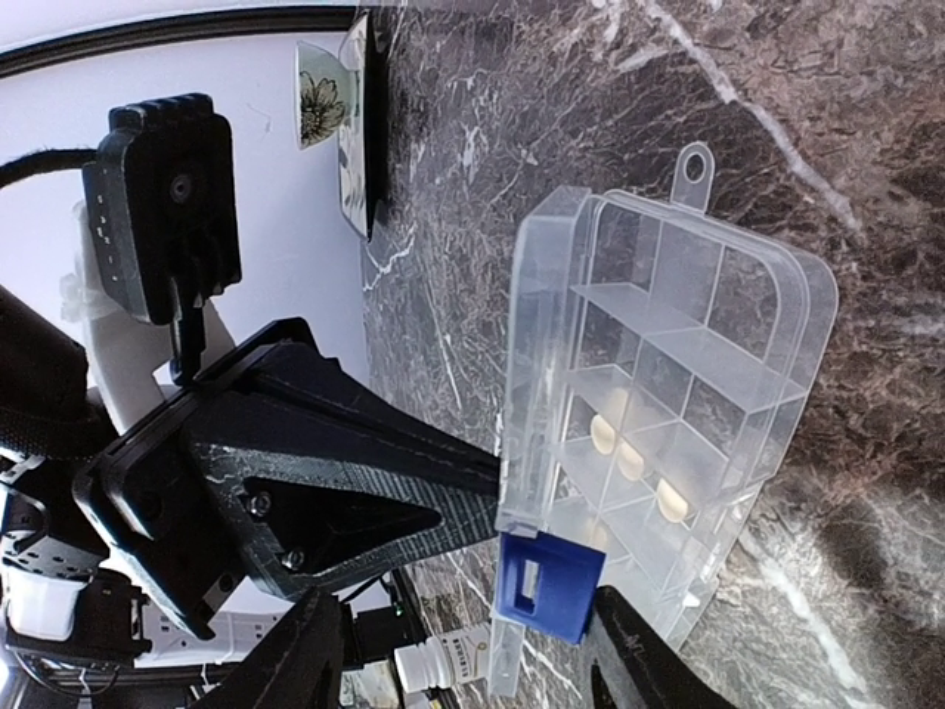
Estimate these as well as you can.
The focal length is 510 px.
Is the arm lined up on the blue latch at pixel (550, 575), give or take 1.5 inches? yes
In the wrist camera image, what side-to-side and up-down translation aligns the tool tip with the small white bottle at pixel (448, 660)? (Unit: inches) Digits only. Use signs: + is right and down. (-0.3, 7.0)
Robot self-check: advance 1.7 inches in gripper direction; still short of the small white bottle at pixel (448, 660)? yes
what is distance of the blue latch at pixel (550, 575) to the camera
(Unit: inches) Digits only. 3.5
